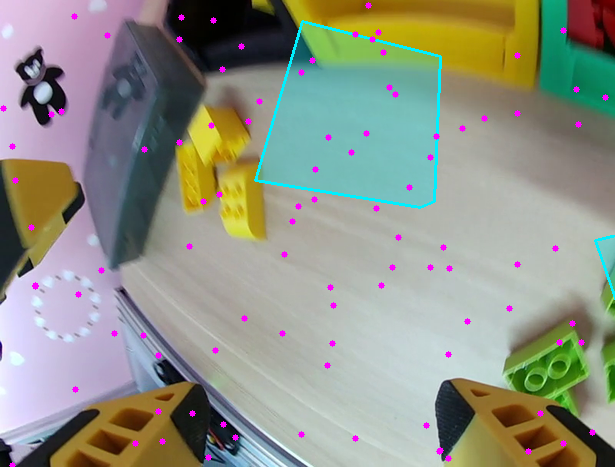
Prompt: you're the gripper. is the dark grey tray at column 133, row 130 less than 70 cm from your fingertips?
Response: Yes.

